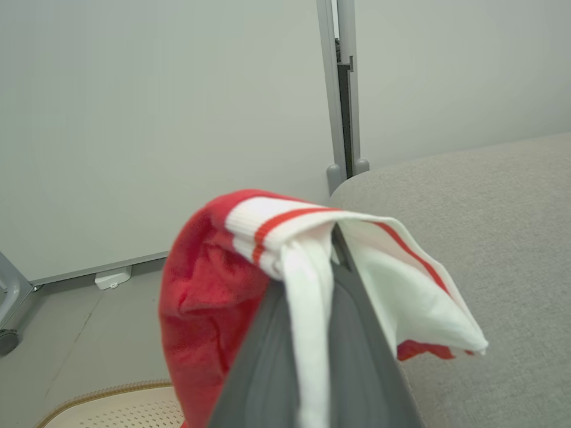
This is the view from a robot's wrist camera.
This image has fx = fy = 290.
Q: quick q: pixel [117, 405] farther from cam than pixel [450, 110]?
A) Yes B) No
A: B
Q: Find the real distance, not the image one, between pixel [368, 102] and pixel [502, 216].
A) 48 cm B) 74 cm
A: A
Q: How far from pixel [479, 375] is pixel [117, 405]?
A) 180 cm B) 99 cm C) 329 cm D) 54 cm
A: D
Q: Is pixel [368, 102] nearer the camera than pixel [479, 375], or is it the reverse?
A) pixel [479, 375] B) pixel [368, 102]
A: A
